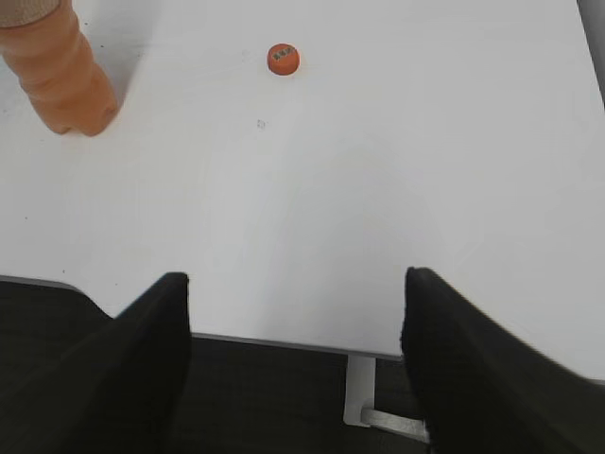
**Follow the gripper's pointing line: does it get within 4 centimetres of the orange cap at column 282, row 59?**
yes

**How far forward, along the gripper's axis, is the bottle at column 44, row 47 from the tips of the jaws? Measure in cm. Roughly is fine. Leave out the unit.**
23

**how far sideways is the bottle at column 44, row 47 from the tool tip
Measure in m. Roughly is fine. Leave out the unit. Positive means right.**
-0.17

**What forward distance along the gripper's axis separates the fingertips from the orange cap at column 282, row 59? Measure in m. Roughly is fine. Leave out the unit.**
0.36

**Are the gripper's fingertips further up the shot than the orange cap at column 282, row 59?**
no

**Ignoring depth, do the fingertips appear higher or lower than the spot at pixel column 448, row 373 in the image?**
higher

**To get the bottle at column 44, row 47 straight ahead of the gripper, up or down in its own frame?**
up

